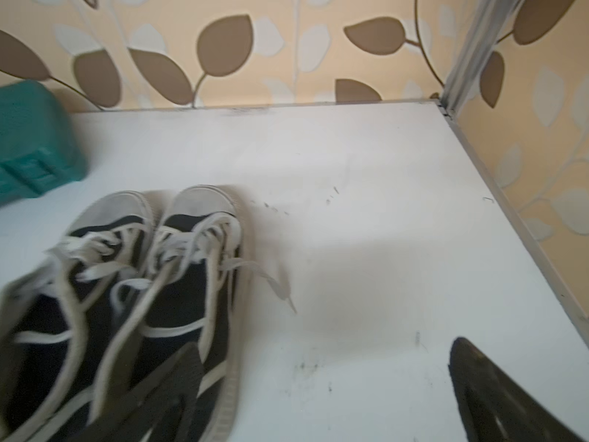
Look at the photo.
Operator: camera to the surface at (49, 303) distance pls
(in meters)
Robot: 0.224 meters
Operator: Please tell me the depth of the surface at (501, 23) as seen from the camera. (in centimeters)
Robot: 34.8 centimeters
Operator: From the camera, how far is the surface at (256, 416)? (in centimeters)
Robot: 21.8 centimeters
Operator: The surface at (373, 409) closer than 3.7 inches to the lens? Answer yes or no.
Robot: No
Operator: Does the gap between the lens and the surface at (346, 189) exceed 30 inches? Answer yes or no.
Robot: No
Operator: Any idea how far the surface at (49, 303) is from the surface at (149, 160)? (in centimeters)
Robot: 24.0 centimeters
